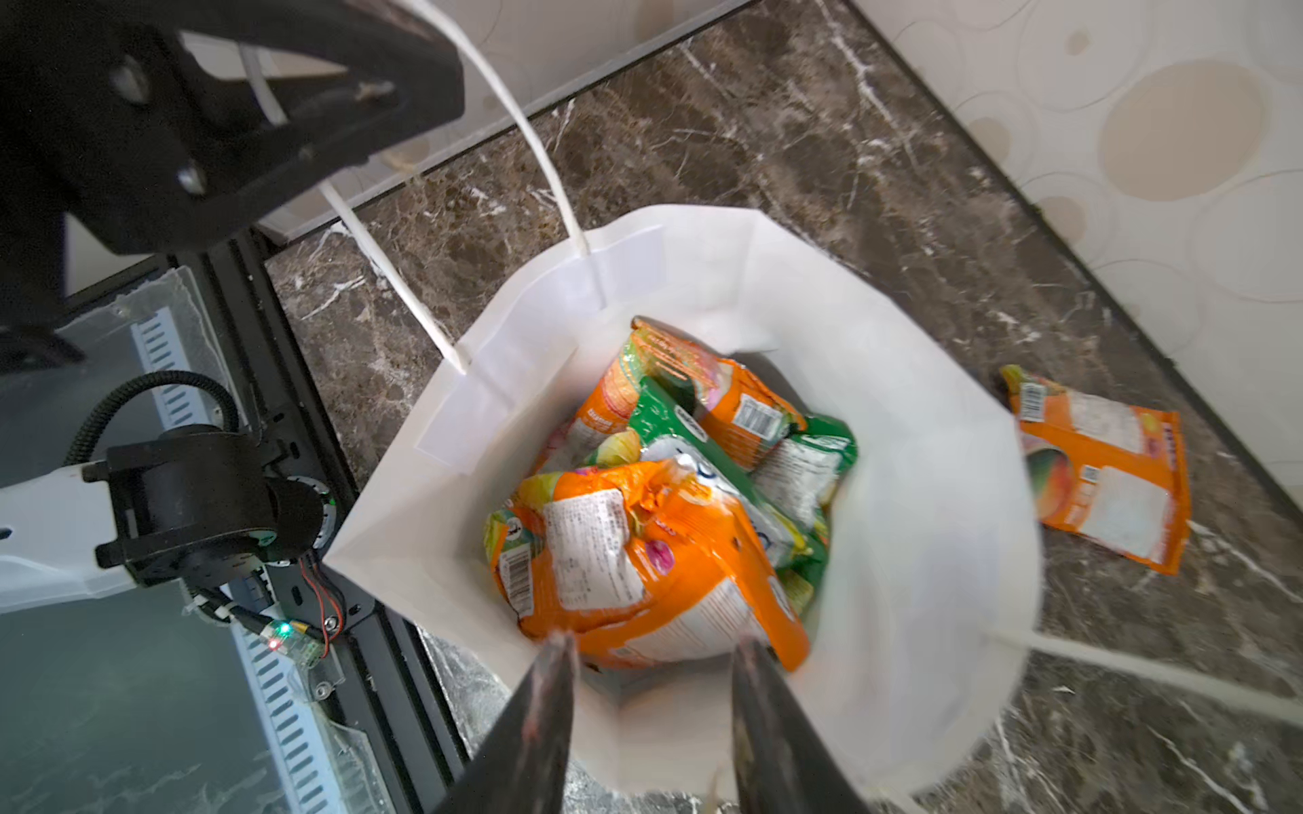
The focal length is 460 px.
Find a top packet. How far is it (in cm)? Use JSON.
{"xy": [621, 557], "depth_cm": 20.2}
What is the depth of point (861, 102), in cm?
51.2
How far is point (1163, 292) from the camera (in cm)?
44.4
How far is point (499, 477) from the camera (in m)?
0.226
